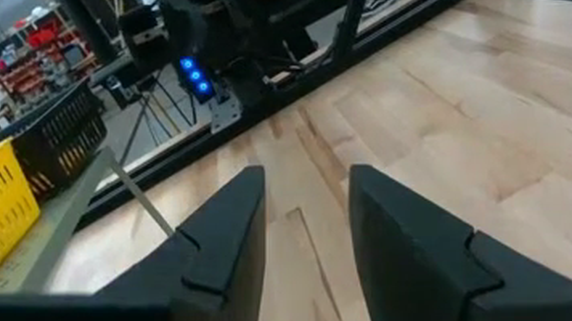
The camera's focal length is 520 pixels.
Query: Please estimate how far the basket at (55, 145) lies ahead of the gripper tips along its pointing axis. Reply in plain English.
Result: 259 millimetres or so.
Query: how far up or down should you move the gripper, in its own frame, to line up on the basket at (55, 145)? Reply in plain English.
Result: Go 116 millimetres down.
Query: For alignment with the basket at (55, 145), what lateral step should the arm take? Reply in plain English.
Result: Roughly 168 millimetres to the left.
